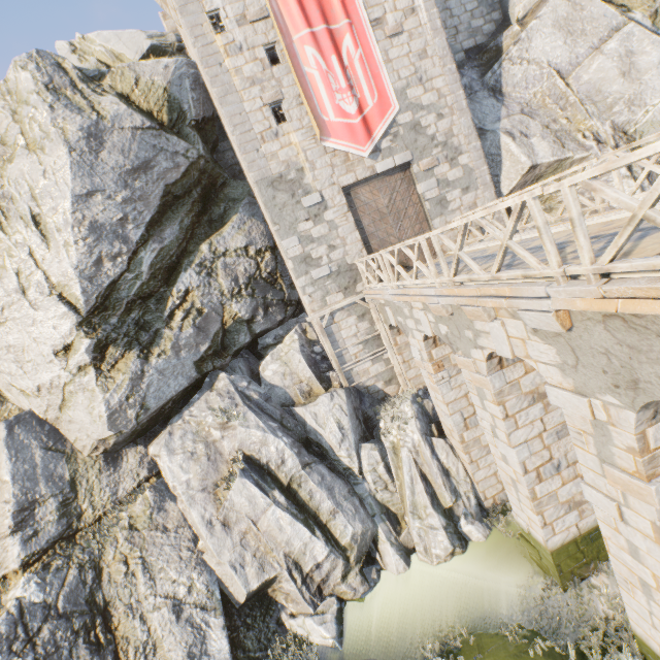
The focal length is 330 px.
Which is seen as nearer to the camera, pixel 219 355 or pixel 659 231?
pixel 659 231

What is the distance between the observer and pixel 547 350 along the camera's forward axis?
5.11 metres

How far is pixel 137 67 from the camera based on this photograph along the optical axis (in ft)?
43.3

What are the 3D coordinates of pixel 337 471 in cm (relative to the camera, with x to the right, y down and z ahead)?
(28, 515, 1198)

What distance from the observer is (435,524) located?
10.5 m

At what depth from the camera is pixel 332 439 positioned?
12.0 metres

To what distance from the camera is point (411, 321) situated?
10.1m

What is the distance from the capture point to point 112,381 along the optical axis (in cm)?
1134

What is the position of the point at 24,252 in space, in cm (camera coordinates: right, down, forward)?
(-1059, -270, 1143)

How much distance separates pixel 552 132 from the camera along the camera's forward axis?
13.6m

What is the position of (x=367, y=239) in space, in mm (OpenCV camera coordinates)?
(1512, -3625, 13258)

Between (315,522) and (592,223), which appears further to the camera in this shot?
(315,522)

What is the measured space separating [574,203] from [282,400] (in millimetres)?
11467

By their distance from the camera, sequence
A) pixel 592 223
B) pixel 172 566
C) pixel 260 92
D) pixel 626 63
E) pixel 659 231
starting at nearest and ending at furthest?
1. pixel 659 231
2. pixel 592 223
3. pixel 172 566
4. pixel 260 92
5. pixel 626 63

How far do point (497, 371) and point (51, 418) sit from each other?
15.6m

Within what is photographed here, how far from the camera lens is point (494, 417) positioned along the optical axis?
771 centimetres

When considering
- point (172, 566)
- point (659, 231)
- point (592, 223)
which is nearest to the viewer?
point (659, 231)

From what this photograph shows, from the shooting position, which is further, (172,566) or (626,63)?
(626,63)

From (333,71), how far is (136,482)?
16505mm

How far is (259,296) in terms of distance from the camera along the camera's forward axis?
547 inches

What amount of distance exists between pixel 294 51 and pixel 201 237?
7545 millimetres

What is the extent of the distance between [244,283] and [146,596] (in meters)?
11.0

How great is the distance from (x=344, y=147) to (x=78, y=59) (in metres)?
12.7
